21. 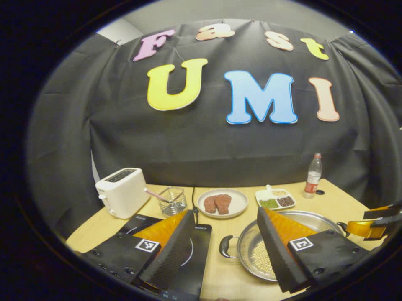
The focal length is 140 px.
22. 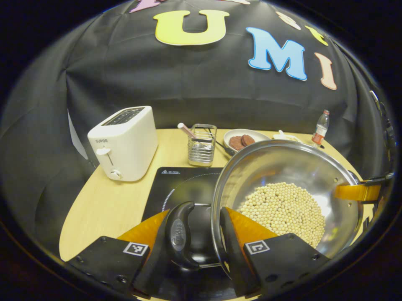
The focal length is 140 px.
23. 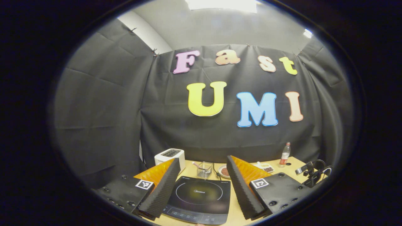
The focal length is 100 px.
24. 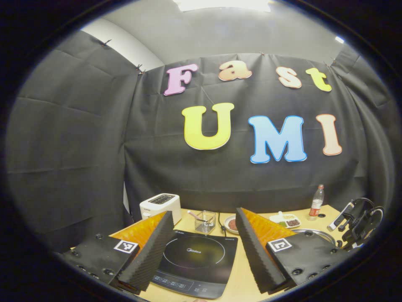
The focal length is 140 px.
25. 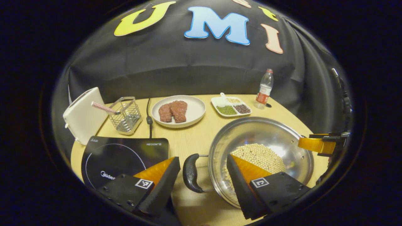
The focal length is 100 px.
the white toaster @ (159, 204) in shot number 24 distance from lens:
56.6 cm.
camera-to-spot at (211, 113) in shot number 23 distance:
83.5 cm.
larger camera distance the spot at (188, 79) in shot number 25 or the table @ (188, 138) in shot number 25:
The spot at (188, 79) in shot number 25.
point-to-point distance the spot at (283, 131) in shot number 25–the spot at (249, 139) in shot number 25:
11.3 cm.
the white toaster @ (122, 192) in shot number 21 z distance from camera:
44.0 cm.
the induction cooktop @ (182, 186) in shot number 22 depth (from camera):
27.9 cm.
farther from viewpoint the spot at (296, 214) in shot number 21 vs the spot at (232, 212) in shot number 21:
The spot at (232, 212) in shot number 21.
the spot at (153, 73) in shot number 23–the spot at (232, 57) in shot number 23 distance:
91.0 cm.
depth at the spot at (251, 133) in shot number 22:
58.4 cm.
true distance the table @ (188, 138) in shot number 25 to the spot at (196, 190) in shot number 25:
20.0 cm.
